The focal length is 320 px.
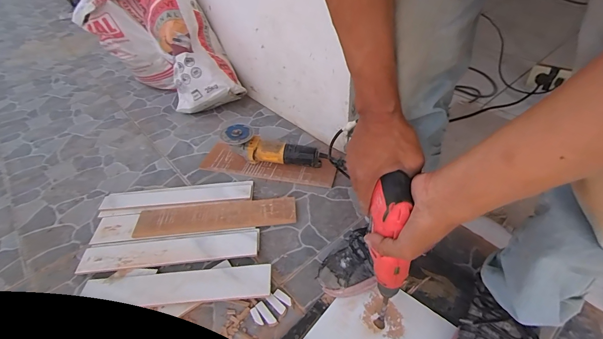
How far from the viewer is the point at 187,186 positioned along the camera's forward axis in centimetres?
88.4

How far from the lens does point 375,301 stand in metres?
0.598

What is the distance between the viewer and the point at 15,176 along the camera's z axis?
3.236 feet

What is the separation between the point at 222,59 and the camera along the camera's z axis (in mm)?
1138

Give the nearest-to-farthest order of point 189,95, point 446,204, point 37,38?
point 446,204 < point 189,95 < point 37,38

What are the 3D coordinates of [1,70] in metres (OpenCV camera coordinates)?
(-1.580, -0.519, 1.665)

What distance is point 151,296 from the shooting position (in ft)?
2.029

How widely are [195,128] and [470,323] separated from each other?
0.954m

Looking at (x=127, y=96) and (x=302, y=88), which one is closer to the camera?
(x=302, y=88)

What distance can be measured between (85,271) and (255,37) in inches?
30.79

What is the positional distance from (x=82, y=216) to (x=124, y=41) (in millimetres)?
688

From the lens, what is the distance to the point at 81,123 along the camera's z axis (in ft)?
3.944

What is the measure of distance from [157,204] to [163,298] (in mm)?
282

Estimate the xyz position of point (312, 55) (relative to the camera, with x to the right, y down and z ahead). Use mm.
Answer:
(30, -303, 839)

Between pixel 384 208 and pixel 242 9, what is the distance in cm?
85.9

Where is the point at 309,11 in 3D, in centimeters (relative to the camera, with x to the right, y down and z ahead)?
(2.0, -38.6, 77.4)

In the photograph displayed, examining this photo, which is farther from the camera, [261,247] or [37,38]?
[37,38]

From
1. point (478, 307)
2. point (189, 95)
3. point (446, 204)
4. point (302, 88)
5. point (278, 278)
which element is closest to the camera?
point (446, 204)

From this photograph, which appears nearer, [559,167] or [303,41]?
[559,167]

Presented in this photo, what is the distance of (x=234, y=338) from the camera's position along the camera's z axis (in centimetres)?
58.1

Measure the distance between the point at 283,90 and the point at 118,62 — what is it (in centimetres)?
107.0

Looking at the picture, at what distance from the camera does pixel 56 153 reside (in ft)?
3.475

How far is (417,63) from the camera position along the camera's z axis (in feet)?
1.191
